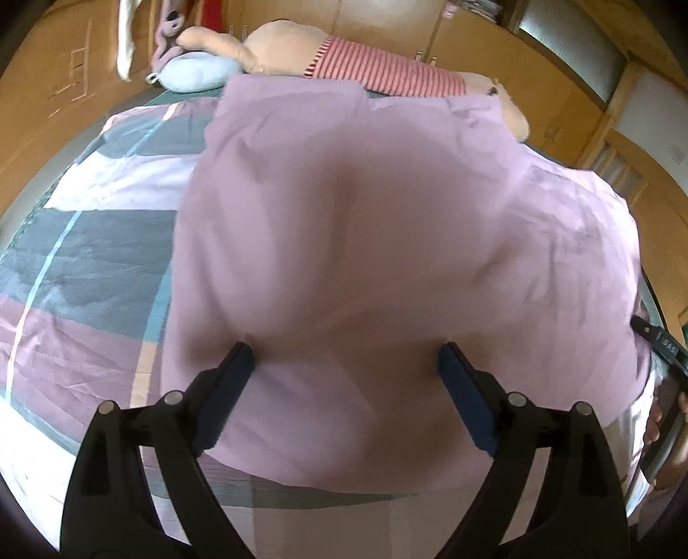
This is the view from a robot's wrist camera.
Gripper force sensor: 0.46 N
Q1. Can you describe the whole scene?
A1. A large pinkish-mauve cloth lies across a bed with a plaid cover in grey-blue, white and mauve. A long plush toy with a red-striped middle and a pale blue cushion rest behind it, near wooden furniture. Black gripper fingers reach in from the bottom, and part of a hand and a black tool can be seen at the right edge.

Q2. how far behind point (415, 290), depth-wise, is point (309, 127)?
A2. It's 2.6 cm farther away.

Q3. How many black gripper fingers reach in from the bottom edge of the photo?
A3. Two

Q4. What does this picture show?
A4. A pinkish-mauve piece of fabric is draped over a bed, with a black gripper in front of it.

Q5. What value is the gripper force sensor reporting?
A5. The gripper force sensor reads 0.46 N.

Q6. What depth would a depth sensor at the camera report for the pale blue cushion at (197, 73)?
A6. Roughly 44.3 cm from the viewpoint.

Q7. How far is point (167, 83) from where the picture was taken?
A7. I'd estimate 43.9 cm.

